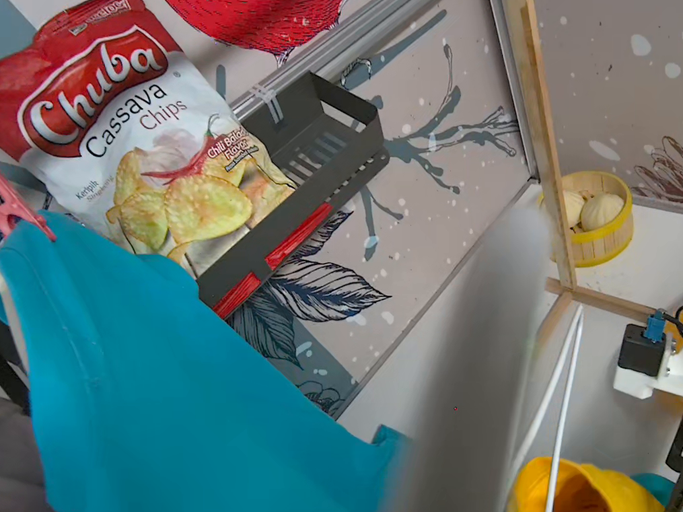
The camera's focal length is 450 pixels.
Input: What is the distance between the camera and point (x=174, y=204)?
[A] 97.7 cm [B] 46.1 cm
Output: [B]
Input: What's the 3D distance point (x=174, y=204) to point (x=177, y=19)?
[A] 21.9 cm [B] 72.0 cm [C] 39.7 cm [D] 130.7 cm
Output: [A]
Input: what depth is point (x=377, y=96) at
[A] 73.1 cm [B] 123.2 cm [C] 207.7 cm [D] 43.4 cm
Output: [A]
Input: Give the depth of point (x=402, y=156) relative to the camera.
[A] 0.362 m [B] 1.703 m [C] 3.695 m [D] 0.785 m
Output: [D]
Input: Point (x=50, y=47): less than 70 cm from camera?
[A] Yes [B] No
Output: [A]
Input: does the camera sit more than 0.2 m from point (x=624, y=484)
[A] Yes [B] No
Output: [A]
